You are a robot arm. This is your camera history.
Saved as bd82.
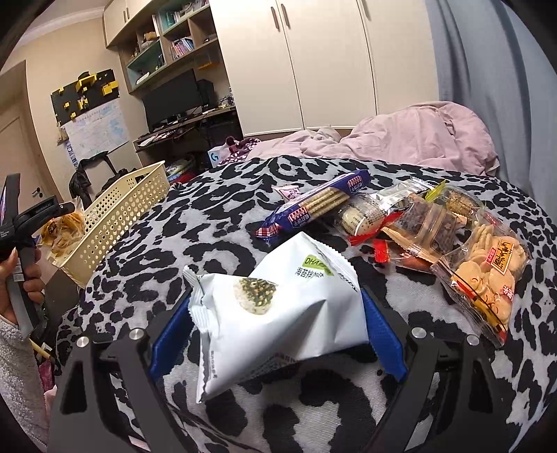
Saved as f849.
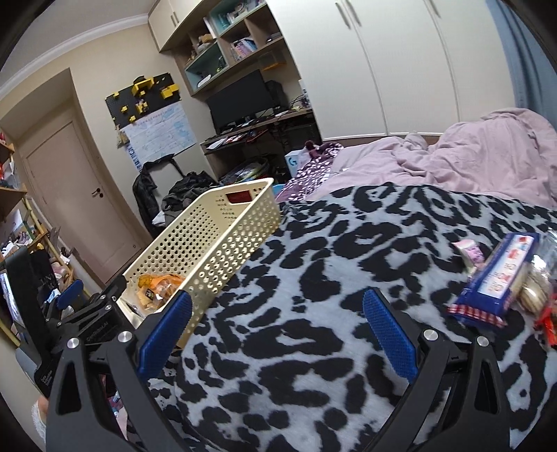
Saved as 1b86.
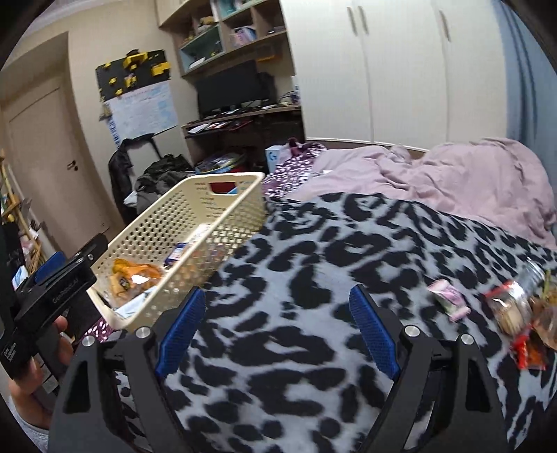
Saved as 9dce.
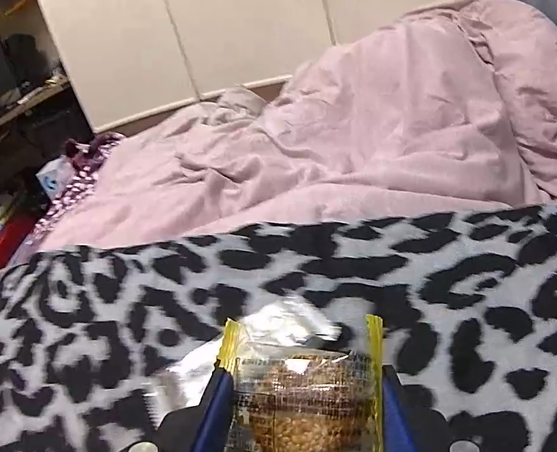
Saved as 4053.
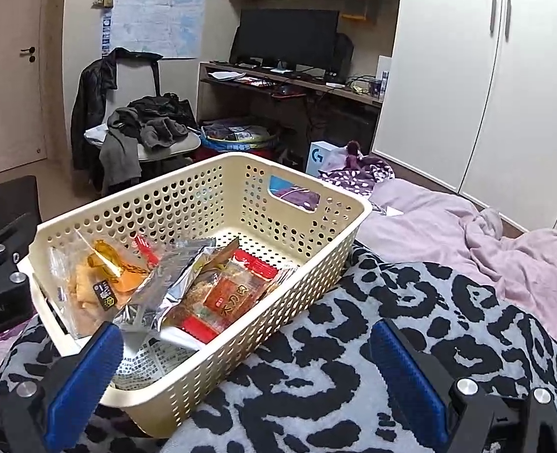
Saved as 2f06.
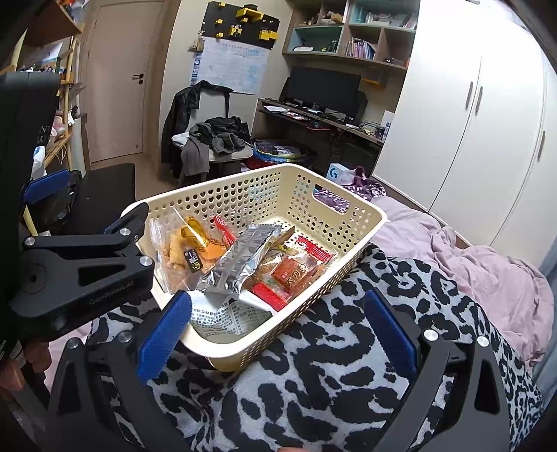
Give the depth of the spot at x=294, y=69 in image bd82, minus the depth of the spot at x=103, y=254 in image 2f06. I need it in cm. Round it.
89 centimeters
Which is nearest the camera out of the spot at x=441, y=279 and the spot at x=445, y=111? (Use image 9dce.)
the spot at x=441, y=279
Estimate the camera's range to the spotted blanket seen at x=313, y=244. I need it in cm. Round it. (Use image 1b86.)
25 centimeters
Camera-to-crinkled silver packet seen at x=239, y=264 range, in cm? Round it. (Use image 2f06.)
18 centimeters
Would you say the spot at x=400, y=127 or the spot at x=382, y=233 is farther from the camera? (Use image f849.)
the spot at x=400, y=127
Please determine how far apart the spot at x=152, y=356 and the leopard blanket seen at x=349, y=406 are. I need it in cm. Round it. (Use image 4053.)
13 centimeters
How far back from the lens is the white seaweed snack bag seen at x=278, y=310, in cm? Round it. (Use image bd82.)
8 centimeters
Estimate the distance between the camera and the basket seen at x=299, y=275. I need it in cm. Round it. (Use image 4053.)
20 centimeters
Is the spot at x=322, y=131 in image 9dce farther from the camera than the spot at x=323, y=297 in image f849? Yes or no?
yes
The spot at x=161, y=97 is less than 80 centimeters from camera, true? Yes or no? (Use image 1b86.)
no
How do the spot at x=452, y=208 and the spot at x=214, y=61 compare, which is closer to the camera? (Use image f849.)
the spot at x=452, y=208
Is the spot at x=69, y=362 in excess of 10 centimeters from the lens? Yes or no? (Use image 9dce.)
yes
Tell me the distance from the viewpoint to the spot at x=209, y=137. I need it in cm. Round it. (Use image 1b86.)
228 centimeters
